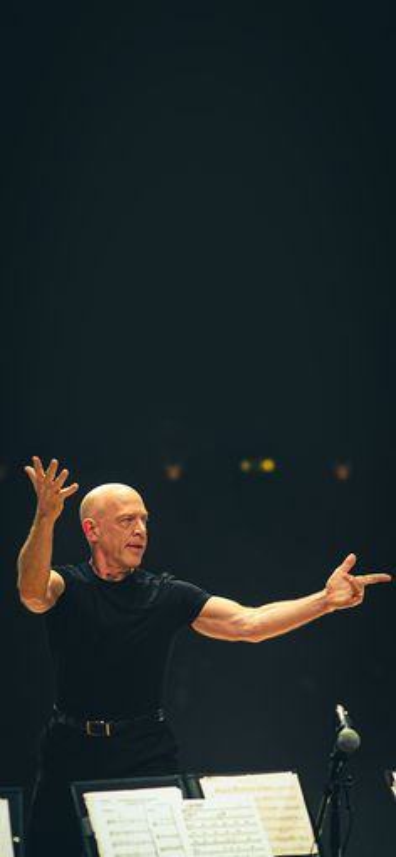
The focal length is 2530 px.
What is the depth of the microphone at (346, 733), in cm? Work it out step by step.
Edge pixels: (342, 705), (341, 755)
Actual size across the line of sight ≈ 13.0 cm
Size in the image = √((342 - 341)² + (755 - 705)²) = 50 px
Depth = focal length × actual size / size in the image = 2530 × 13.0 / 50 = 657.8 cm
